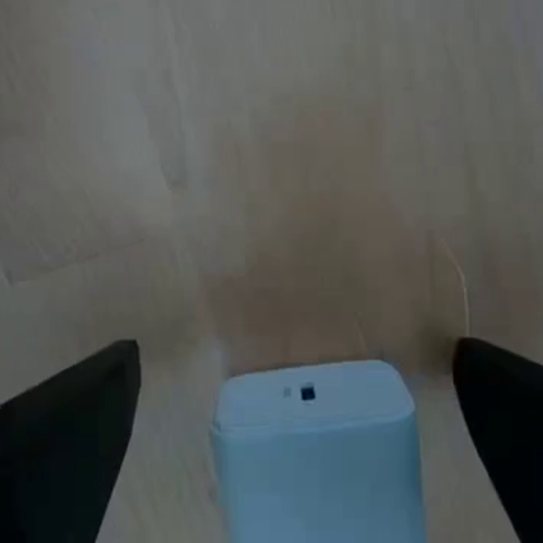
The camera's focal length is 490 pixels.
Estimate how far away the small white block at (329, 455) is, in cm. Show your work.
Physical size ≈ 3.5 cm
Opposite edges: (215, 463), (418, 449)
Size in the image = √((418 − 215)² + (463 − 449)²) = 203 px
Depth = focal length × physical size / size in the image = 490 × 3.5 / 203 = 8.4 cm
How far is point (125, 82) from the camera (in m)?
0.10
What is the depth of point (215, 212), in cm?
10.9
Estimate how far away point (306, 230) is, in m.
0.11
